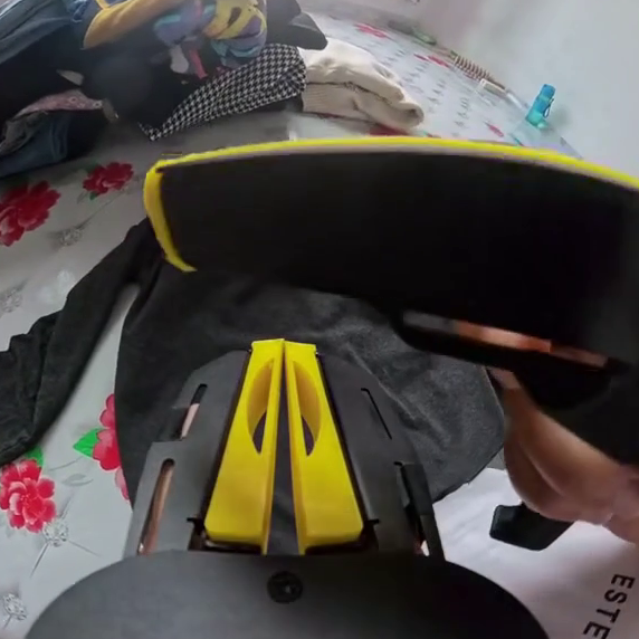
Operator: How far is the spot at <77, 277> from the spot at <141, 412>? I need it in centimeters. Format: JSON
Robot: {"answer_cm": 22.7}
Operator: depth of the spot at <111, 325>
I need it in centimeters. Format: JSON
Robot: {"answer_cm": 35.4}
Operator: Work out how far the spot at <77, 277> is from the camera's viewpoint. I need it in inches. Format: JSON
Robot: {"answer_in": 14.4}
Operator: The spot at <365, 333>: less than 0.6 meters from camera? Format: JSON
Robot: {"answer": true}
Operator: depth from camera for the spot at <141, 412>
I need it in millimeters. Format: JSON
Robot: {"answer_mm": 318}
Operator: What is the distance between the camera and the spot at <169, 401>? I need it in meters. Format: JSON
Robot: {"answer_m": 0.335}
